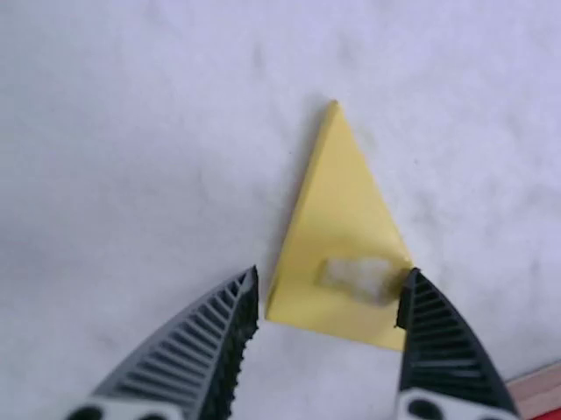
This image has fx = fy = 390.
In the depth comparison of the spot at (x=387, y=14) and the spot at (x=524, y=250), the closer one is the spot at (x=387, y=14).
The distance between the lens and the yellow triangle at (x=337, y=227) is 115 millimetres.
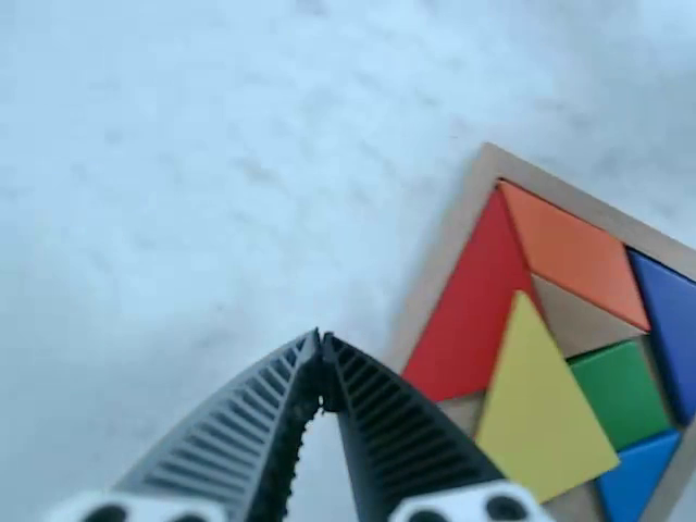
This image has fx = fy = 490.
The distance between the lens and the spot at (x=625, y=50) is 178 millimetres.
